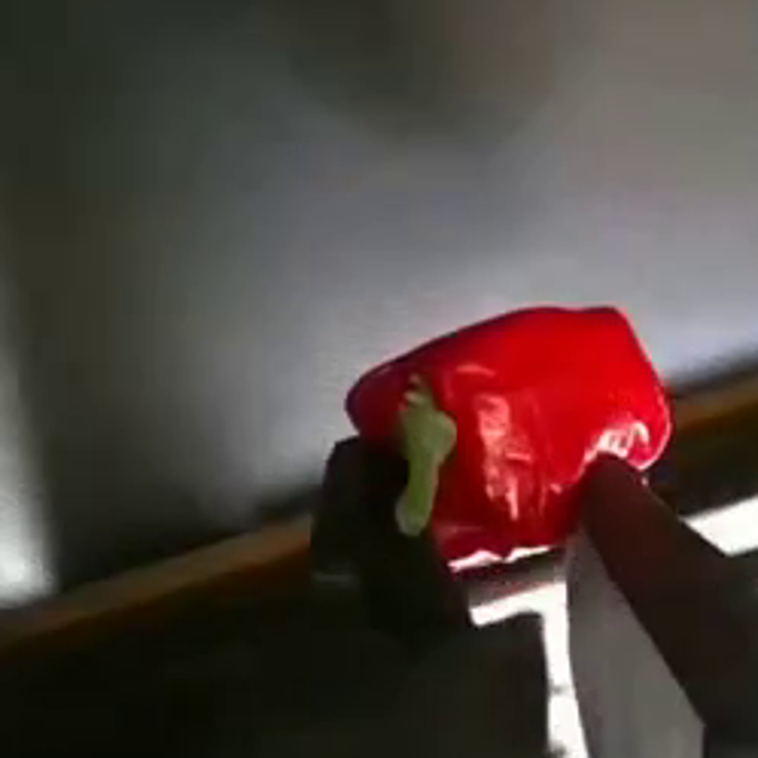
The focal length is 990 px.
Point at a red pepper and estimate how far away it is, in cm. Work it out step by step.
Pixel: (522, 397)
Edges: (470, 326), (568, 533)
Apparent size = √((568 - 470)² + (533 - 326)²) = 229 px
True size ≈ 2.2 cm
Depth = focal length × true size / apparent size = 990 × 2.2 / 229 = 9.5 cm
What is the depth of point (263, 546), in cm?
16.6
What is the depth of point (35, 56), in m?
0.084
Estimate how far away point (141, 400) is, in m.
0.127
